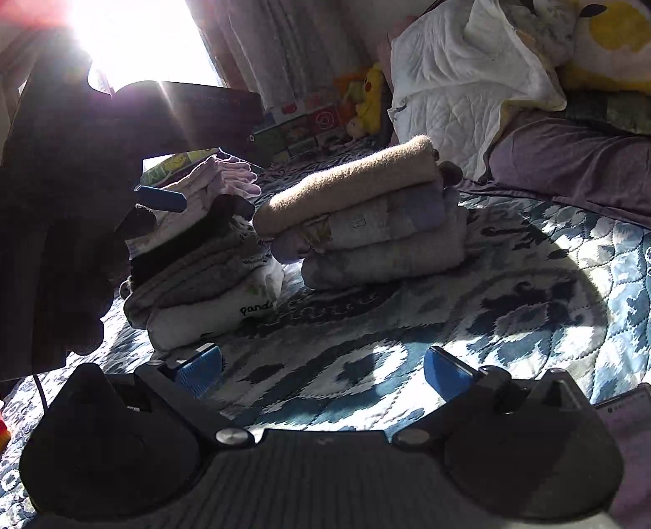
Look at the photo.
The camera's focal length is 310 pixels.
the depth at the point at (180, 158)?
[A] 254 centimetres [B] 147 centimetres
[B] 147 centimetres

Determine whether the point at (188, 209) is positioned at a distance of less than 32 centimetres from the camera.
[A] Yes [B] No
[B] No

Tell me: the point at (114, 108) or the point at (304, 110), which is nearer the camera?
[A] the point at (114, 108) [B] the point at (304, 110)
[A] the point at (114, 108)

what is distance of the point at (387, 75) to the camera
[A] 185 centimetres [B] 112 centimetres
[B] 112 centimetres

